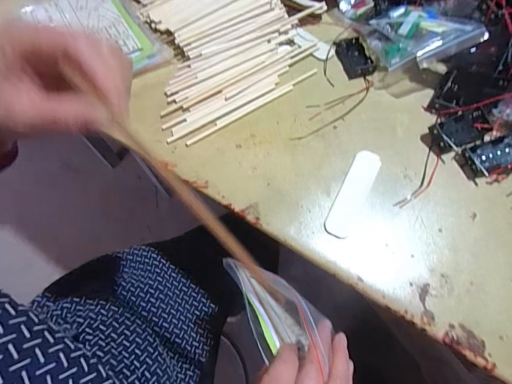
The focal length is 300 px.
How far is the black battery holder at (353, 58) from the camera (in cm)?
38.6
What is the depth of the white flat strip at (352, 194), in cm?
30.7
